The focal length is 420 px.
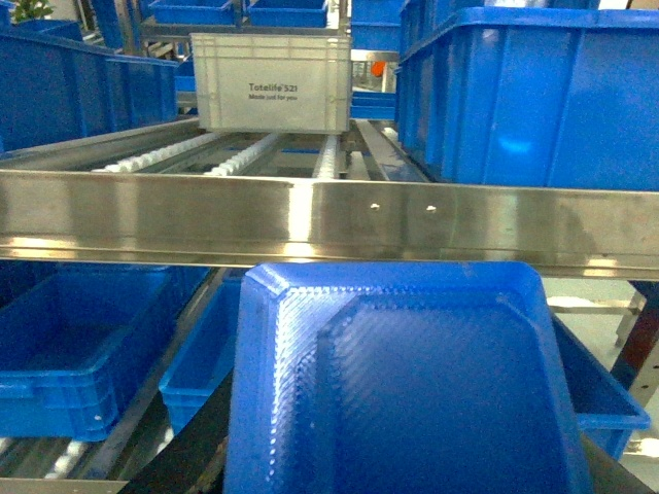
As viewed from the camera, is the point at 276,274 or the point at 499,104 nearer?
the point at 276,274

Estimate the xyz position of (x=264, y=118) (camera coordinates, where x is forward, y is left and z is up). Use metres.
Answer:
(1.014, 0.183, 0.340)

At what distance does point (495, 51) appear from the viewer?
14.77 inches

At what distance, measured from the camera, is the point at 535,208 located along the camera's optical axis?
41.2cm

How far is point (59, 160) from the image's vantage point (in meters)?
0.591

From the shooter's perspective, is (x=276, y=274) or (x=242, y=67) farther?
(x=242, y=67)

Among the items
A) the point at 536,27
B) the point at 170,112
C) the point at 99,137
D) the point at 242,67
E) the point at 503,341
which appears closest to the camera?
the point at 503,341

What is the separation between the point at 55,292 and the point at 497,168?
1.113 metres

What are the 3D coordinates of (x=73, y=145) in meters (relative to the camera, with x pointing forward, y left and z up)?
(0.629, 0.403, 0.171)

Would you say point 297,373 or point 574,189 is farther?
point 574,189

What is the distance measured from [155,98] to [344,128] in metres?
0.516

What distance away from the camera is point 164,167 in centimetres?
69.8

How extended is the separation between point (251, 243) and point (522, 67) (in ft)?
1.015

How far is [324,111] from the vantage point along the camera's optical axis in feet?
3.300

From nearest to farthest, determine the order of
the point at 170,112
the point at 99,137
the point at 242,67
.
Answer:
the point at 99,137 → the point at 242,67 → the point at 170,112

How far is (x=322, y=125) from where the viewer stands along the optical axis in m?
1.017

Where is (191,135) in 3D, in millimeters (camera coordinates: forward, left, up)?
(1035, 369, 306)

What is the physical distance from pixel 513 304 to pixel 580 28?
402 millimetres

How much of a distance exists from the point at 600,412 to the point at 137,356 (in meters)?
0.927

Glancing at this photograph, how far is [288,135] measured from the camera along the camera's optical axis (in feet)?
3.443

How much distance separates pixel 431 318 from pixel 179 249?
41.3 cm

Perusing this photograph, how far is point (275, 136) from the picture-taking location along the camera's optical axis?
99.2 cm

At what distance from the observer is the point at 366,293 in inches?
2.79
